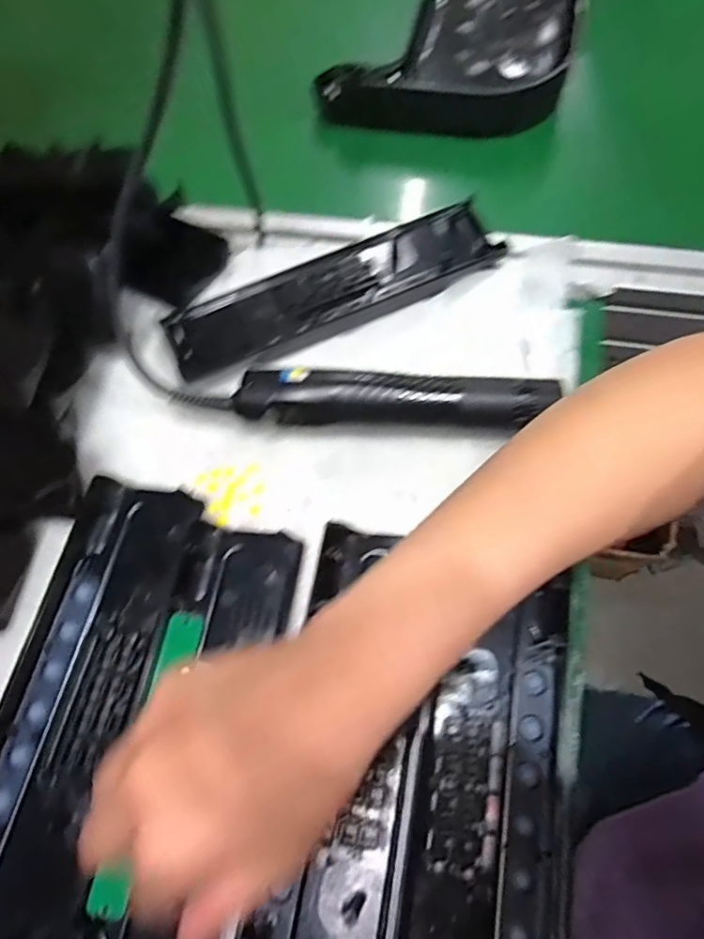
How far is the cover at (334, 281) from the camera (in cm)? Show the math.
Endpoints: (178, 368), (504, 241)
True span ≈ 25.0 cm
Span in pixels = sqrt((504 - 178)^2 + (368 - 241)^2) = 350 px
Focal length ≈ 570 px
Depth = focal length * true span / span in pixels = 570 * 25.0 / 350 = 40.7 cm
